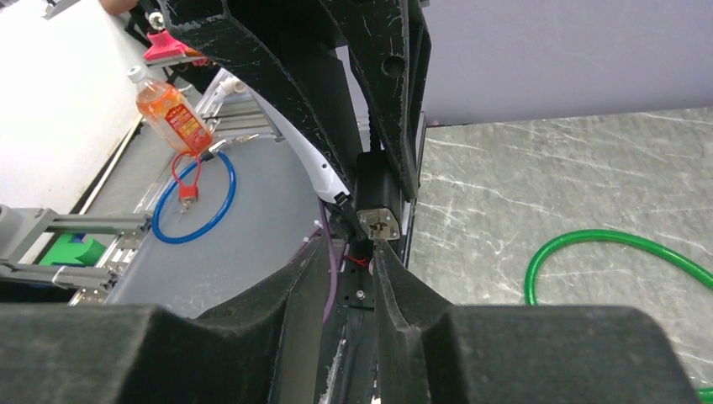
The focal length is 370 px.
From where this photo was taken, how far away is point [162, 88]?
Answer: About 71.9 cm
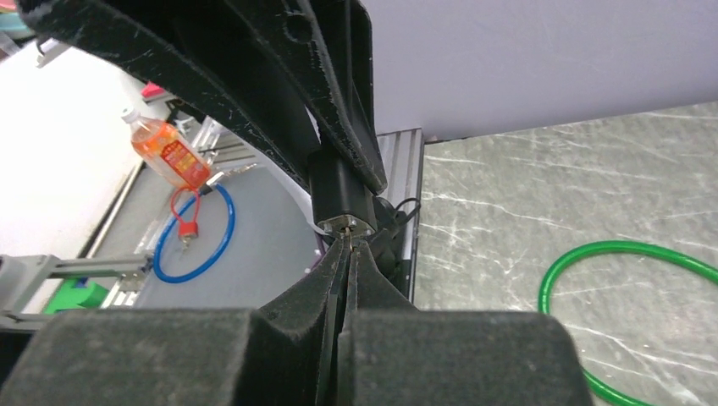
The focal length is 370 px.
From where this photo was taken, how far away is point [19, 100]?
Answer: About 205.1 cm
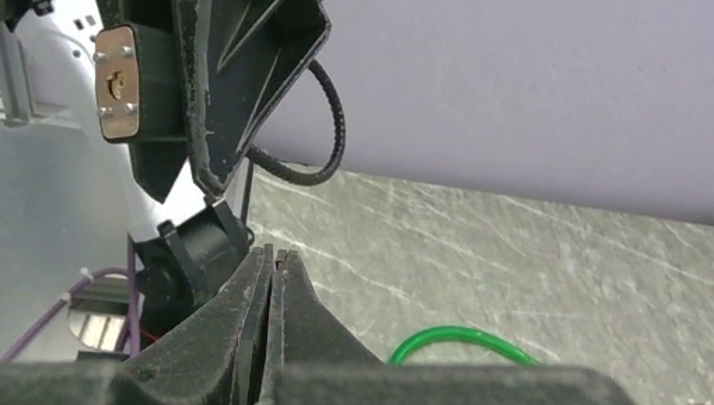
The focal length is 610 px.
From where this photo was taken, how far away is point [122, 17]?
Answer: About 18.6 cm
